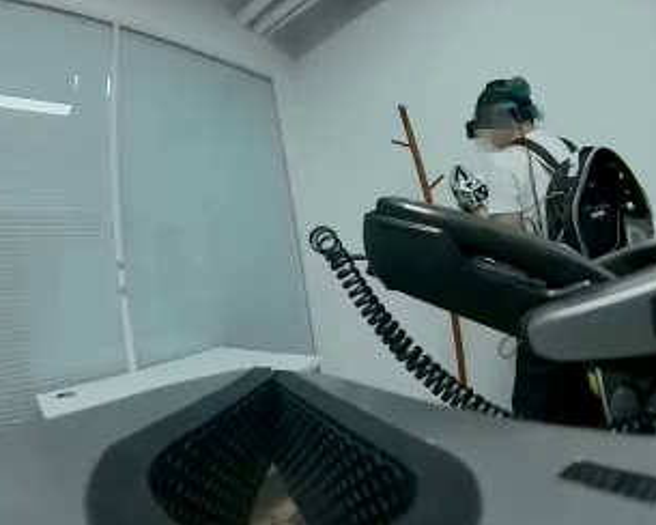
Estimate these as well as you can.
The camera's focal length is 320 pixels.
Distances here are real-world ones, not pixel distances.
[request] For the log: distance between point (214, 302) and point (59, 100)? Roughly is fine. Don't use digits.
[reply] one hundred ten centimetres
[request] Identify whichever of point (489, 5) and point (59, 100) lies farther from the camera.
[reply] point (489, 5)
[request] How far does point (194, 3) lie from the point of view of this shot? Roughly is fine. Don't use digits.
[reply] one hundred forty-five centimetres
